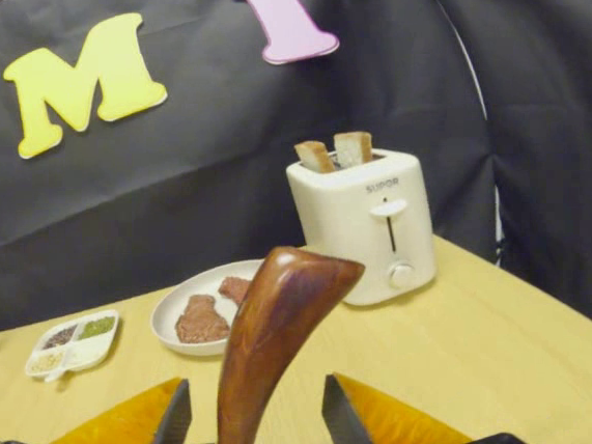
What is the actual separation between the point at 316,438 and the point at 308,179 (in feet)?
0.888

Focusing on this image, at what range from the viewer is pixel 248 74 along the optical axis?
60.8cm

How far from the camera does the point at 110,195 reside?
0.589 m

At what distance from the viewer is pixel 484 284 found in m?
0.326

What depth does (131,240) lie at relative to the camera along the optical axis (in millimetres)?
615

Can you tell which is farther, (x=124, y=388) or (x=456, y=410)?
(x=124, y=388)

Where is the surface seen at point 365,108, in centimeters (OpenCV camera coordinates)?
(15.5, -27.9, 67.6)

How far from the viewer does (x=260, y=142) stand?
0.641m

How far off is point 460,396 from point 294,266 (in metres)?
0.219

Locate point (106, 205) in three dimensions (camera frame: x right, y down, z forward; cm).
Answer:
(-37.6, -4.4, 59.0)

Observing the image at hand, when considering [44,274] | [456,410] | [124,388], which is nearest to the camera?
[456,410]

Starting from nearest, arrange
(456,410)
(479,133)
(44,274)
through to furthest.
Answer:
(456,410) < (44,274) < (479,133)

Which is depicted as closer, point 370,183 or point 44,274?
point 370,183

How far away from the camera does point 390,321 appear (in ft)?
1.046

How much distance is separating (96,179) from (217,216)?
0.264 m

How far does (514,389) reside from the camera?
183 mm

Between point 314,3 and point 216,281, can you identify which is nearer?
point 216,281

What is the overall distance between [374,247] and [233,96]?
1.523 feet

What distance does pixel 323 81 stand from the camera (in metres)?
0.644

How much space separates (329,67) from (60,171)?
0.612 m

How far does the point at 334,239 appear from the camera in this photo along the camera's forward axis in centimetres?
33.4

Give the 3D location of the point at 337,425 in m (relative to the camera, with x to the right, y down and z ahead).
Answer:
(0.020, 0.092, 0.111)

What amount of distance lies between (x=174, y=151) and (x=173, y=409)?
589mm
